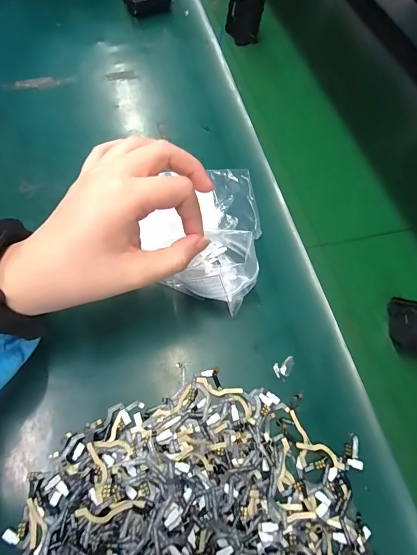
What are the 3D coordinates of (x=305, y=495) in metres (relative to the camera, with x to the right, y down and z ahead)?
(0.069, 0.153, 0.247)

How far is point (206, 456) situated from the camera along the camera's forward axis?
254 millimetres

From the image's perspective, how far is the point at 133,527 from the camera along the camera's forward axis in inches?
9.14

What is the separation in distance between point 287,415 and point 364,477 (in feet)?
0.221

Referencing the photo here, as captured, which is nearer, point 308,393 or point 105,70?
point 308,393

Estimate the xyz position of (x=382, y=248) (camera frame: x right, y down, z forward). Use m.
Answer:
(0.184, -0.033, 0.347)

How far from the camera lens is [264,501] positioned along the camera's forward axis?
24.5 cm

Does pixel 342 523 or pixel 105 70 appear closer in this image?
pixel 342 523

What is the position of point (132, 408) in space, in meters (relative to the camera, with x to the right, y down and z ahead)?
(-0.059, 0.101, 0.271)

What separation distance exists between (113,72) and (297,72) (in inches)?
12.12

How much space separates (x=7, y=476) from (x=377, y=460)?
27.9 cm

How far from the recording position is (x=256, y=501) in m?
0.245

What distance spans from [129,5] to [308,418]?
0.611m

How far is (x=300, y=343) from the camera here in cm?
29.5

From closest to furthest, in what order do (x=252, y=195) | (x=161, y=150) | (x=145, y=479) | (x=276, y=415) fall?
1. (x=161, y=150)
2. (x=145, y=479)
3. (x=276, y=415)
4. (x=252, y=195)

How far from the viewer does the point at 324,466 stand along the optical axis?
0.258m

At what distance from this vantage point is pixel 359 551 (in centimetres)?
23.7

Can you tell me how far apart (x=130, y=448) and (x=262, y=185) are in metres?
0.281

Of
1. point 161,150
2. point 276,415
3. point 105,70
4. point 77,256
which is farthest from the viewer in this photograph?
point 105,70

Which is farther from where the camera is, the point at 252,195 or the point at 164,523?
the point at 252,195

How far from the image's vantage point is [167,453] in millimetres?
251

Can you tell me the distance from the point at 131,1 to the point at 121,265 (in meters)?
0.511

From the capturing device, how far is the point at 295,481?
0.253 m
